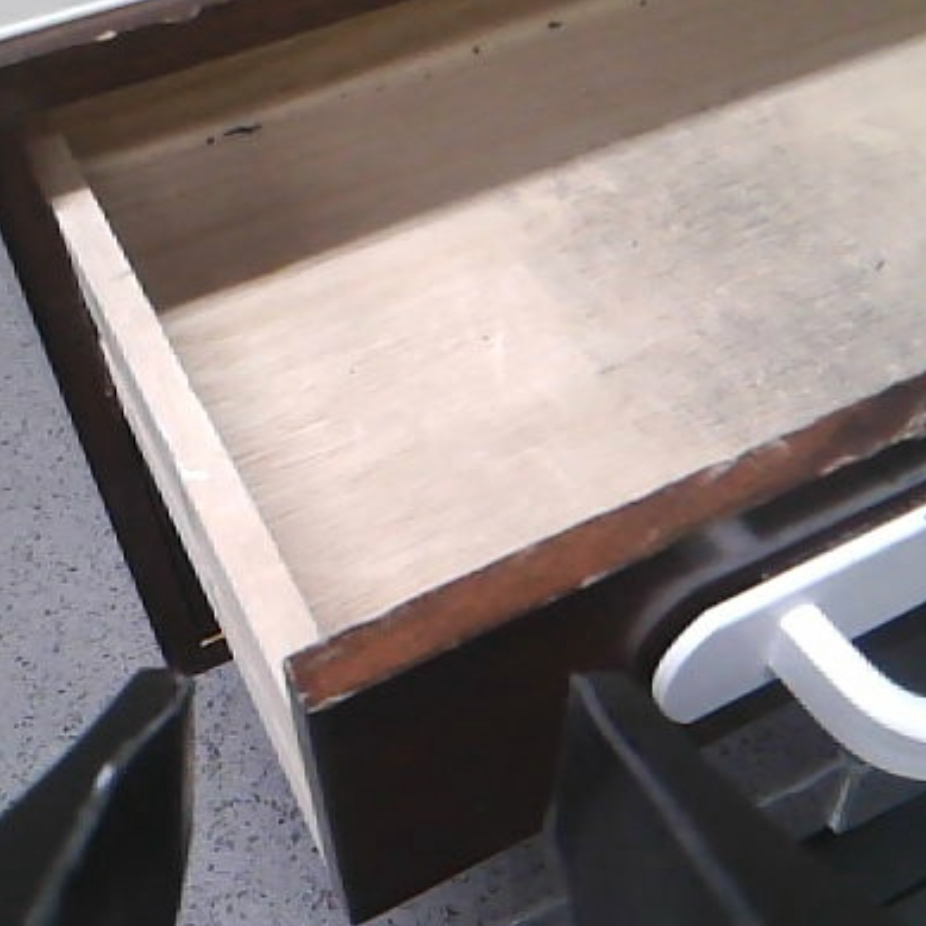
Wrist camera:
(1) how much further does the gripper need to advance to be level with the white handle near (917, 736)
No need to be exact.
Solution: 0.05 meters
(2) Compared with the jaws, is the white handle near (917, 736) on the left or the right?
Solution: right
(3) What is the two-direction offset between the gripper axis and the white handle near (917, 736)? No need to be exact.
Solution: right: 0.08 meters, then down: 0.03 meters
